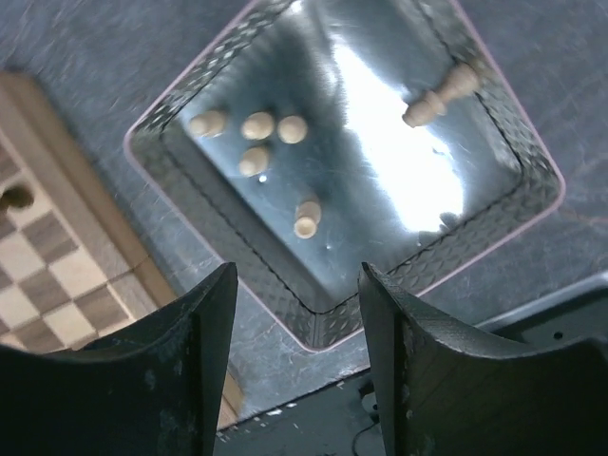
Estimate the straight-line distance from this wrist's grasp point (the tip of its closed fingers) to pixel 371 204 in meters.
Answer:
0.112

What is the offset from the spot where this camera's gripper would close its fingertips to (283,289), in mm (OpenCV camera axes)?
(-11, 24, 113)

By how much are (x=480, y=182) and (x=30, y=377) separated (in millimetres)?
244

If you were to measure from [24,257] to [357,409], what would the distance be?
0.897 feet

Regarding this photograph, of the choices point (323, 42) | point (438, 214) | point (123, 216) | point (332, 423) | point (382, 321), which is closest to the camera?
point (382, 321)

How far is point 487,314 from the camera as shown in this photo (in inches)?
10.48

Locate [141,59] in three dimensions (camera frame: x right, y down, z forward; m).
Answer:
(-0.100, -0.105, 0.229)

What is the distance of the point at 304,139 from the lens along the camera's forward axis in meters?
0.234

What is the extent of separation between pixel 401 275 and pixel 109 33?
0.782 ft

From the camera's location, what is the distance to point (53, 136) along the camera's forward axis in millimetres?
235

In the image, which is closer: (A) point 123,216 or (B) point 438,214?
(B) point 438,214

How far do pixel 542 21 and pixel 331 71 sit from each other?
0.394 feet

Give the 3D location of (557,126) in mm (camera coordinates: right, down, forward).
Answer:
(154, -61, 222)

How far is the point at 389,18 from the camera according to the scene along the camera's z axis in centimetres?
20.8

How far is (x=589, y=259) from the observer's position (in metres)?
0.247

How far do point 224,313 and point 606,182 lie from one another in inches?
9.75

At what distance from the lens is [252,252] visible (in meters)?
0.257

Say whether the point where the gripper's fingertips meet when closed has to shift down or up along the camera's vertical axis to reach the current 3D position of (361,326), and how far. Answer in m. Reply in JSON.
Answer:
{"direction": "down", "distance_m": 0.039}

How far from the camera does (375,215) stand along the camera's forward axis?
0.808 feet

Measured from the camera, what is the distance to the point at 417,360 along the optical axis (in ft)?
0.254

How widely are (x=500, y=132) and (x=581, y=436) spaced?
22.0 centimetres

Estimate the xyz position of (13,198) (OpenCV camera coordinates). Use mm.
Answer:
(-182, -19, 232)

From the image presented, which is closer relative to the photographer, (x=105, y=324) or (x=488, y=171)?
(x=488, y=171)

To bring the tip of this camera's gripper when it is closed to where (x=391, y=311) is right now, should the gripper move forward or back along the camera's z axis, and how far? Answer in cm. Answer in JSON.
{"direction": "back", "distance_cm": 5.2}

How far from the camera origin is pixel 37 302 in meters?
0.263

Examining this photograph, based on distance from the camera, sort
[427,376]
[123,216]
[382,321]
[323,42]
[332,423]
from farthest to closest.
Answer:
[332,423], [123,216], [323,42], [382,321], [427,376]

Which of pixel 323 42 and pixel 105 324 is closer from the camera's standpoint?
pixel 323 42
